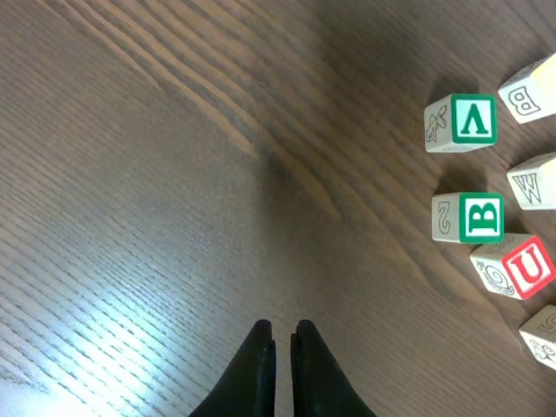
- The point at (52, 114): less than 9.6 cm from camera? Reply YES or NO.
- NO
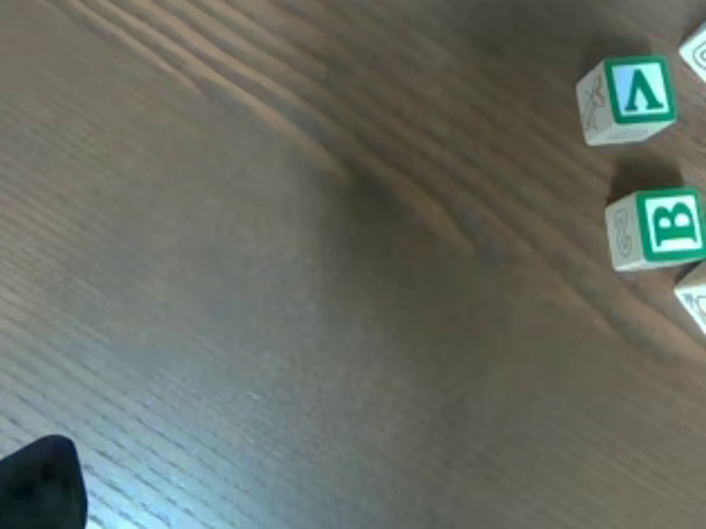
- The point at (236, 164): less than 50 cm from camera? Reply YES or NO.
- YES
